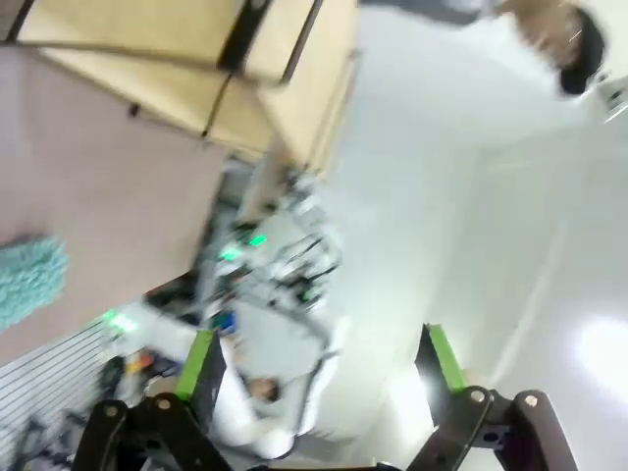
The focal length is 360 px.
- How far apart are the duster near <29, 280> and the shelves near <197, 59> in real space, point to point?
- 1.5 ft
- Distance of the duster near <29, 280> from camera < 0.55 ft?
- nope
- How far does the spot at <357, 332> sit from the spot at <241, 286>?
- 4.9 ft
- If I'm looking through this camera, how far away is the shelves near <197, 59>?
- 0.5 ft
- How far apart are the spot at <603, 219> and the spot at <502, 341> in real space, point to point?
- 3.5 ft
